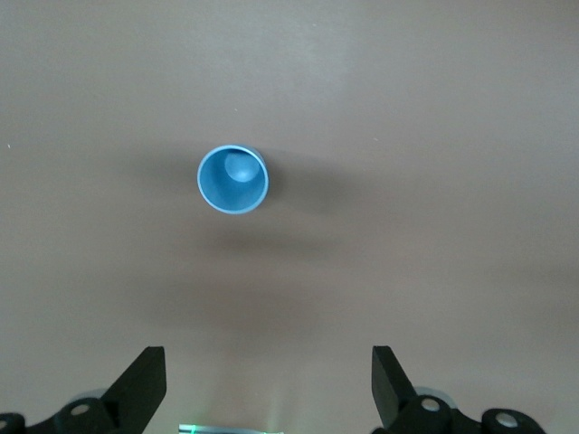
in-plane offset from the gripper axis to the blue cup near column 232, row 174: left: 3.0 in, up: 3.9 in
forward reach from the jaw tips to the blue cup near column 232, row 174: 13.5 in
